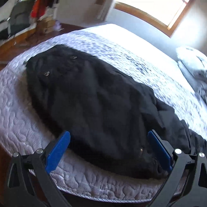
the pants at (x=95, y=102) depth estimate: 180 mm
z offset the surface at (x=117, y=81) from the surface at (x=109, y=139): 63 mm
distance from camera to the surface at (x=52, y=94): 163 mm
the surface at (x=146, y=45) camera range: 983 mm
